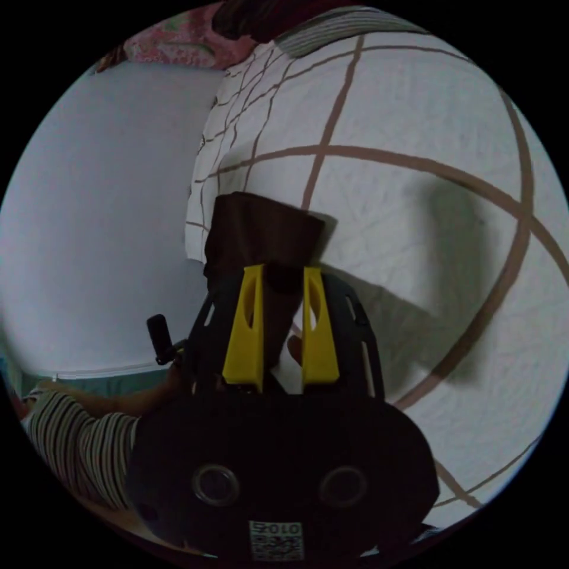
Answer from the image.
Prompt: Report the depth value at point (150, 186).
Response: Maybe 72.4 centimetres.

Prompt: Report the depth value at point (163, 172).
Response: Maybe 72.6 centimetres.

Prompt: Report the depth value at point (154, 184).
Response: Maybe 72.9 centimetres.

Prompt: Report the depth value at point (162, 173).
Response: Maybe 72.3 centimetres.

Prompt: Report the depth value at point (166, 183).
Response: Maybe 77.7 centimetres.

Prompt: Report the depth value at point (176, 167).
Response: Maybe 76.1 centimetres.

